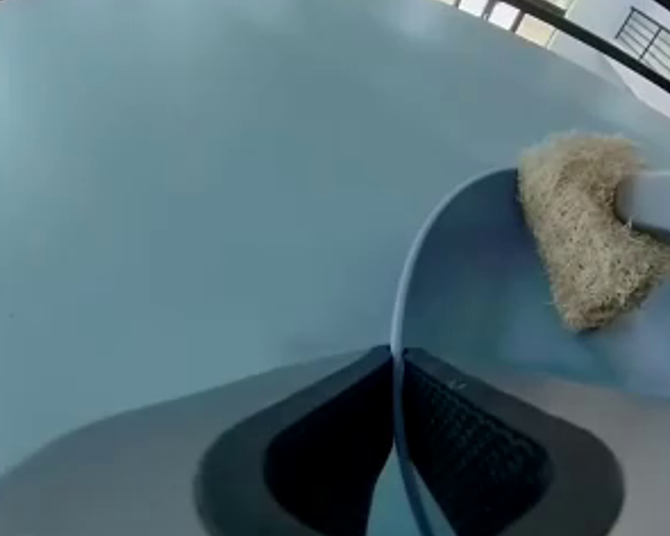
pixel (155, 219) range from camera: 15.0 centimetres
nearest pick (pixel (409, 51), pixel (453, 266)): pixel (453, 266)
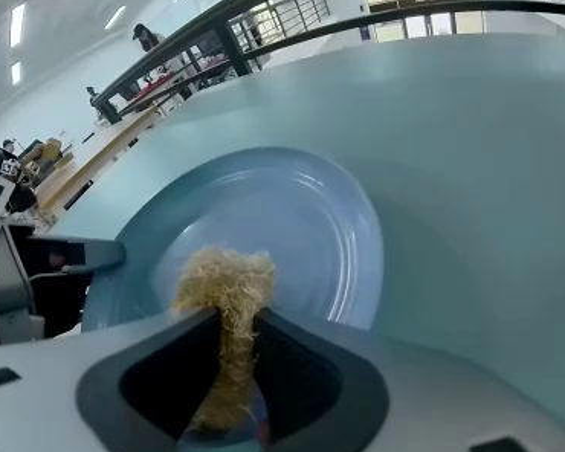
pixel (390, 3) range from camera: 391.0 centimetres
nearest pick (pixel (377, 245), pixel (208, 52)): pixel (377, 245)
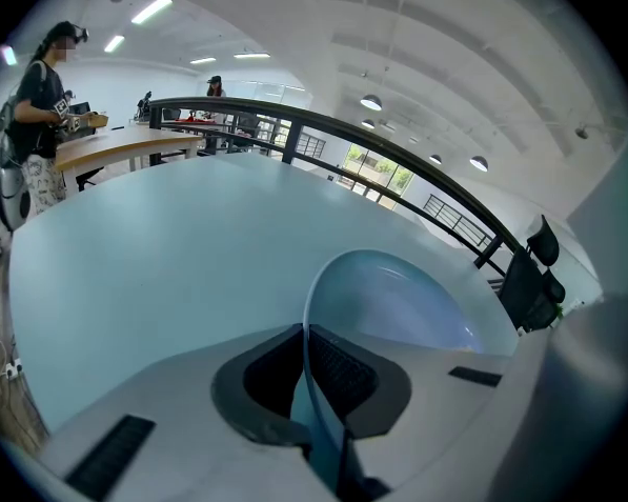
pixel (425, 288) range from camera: 19.8 centimetres
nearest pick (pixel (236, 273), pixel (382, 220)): pixel (236, 273)
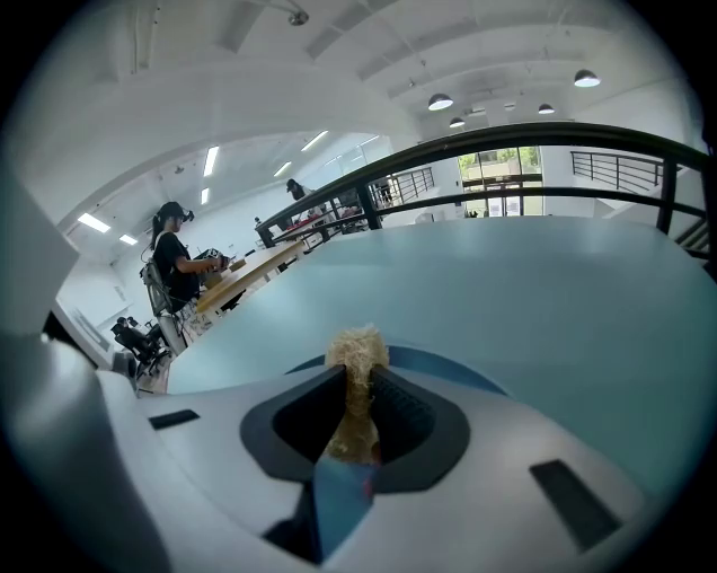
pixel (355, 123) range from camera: 270.1 centimetres
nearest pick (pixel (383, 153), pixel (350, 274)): pixel (350, 274)
